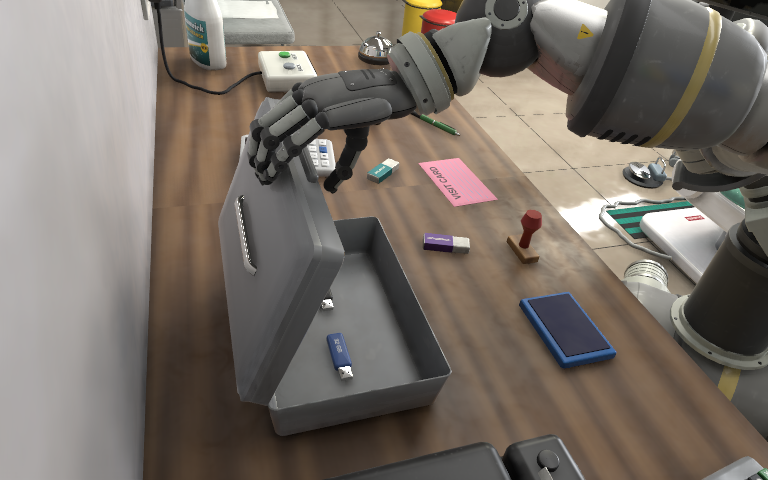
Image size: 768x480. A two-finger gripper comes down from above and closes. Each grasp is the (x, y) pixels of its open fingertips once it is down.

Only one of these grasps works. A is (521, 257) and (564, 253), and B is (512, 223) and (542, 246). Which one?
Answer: B

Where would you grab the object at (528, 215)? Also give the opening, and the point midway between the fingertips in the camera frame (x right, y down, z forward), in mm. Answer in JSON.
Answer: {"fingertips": [[506, 235], [547, 232]], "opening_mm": 60, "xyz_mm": [188, -8, 712]}

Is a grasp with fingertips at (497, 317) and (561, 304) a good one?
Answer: No

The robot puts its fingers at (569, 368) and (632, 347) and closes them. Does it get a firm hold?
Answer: No

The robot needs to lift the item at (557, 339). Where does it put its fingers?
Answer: [[530, 336], [597, 324]]

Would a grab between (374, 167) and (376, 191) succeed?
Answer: No

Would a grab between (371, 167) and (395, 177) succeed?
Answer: Yes

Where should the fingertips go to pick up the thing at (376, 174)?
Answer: [[364, 181], [403, 166]]

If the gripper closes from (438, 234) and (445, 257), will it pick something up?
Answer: Yes

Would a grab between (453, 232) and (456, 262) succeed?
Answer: Yes

